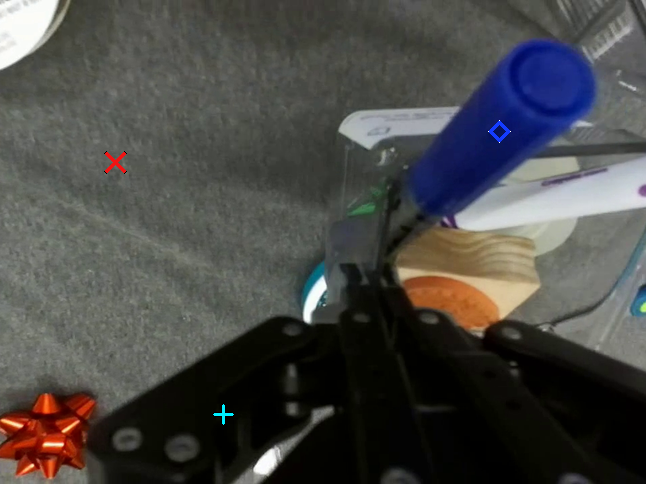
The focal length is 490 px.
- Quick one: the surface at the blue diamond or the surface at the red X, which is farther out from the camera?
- Depth comparison of the surface at the red X and the surface at the blue diamond: the farther is the surface at the red X.
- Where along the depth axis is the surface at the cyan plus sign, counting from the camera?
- Measured from the camera, the surface at the cyan plus sign is 0.093 m away.
